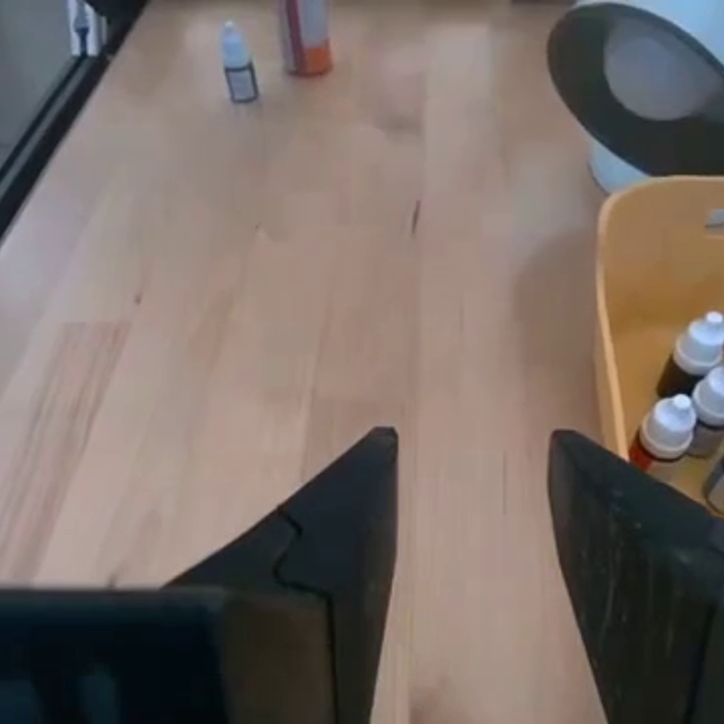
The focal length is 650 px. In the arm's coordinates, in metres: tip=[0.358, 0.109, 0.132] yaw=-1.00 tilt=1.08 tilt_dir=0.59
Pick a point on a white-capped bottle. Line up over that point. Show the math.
White-capped bottle: pixel (664, 433)
Where the gripper would land: (468, 697)
Gap right in the image ≈ 0.071 m
Gap up in the image ≈ 0.073 m
Image right, in the arm's axes = (cos(yaw), sin(yaw)) = (cos(-1.00), sin(-1.00)) = (0.540, -0.841)
Image up, in the arm's axes = (-sin(yaw), cos(yaw)) = (0.841, 0.540)
Move = gap right × image right + gap up × image up = 0.071 × (0.540, -0.841) + 0.073 × (0.841, 0.540) = (0.100, -0.020) m
Target = tip + move = (0.358, 0.109) + (0.100, -0.020) = (0.458, 0.089) m
Length of the move = √(0.100² + (-0.020)²) = 0.102 m
Lined up already (within 0.02 m)? 0.102 ≥ 0.02, so no
